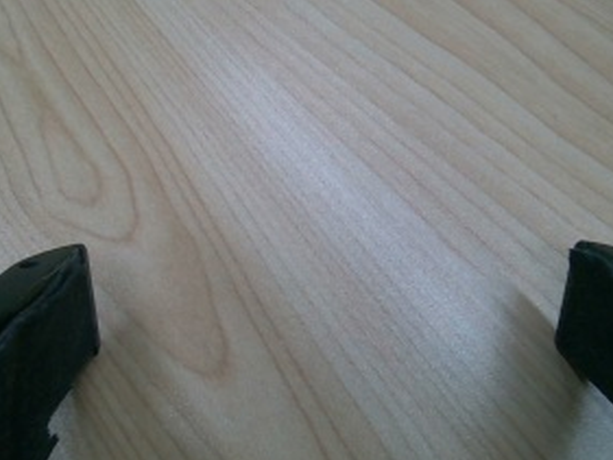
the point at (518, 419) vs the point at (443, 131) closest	The point at (518, 419).
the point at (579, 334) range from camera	81 mm.
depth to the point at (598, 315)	78 mm.
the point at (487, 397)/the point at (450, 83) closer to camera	The point at (487, 397).
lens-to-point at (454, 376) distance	94 mm.
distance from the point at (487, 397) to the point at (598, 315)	27 mm.
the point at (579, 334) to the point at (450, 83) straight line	74 mm.
